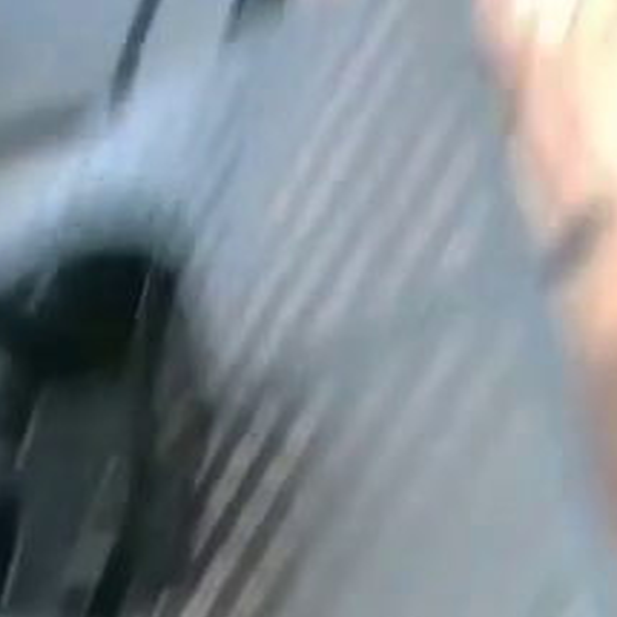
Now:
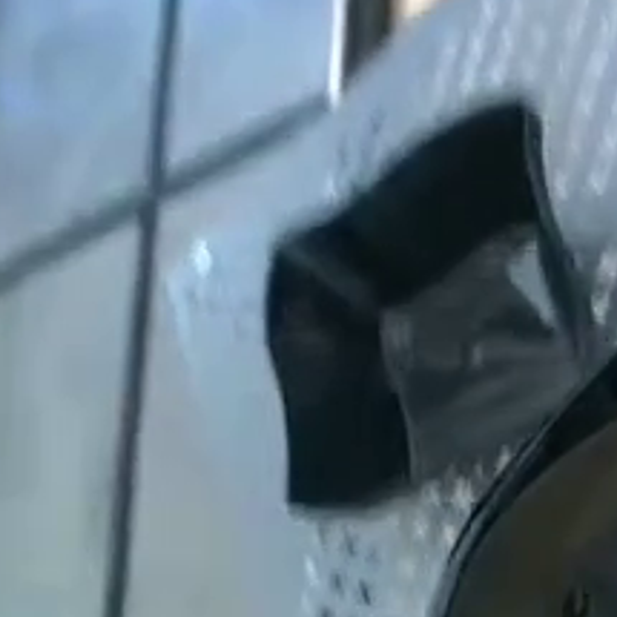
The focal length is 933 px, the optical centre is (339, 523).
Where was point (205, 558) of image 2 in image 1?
hidden
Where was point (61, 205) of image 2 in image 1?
[18, 95]
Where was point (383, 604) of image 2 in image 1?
out of view
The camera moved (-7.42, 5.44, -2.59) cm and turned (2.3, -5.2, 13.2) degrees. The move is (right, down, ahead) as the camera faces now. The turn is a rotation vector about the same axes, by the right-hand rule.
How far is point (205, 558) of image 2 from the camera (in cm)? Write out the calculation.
Match in image 1: hidden, so can't triangulate
Estimated depth ≈ 186.0 cm
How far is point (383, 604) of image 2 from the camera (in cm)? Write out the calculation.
Match in image 1: out of view, so can't triangulate
Estimated depth ≈ 26.4 cm
